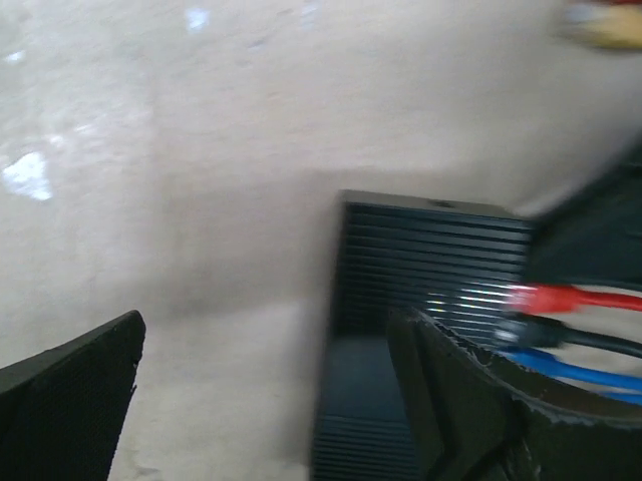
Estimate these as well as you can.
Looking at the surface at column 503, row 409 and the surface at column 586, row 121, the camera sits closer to the surface at column 503, row 409.
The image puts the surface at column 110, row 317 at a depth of 17.4 centimeters.
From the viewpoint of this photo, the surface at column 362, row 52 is 16.8 centimeters away.
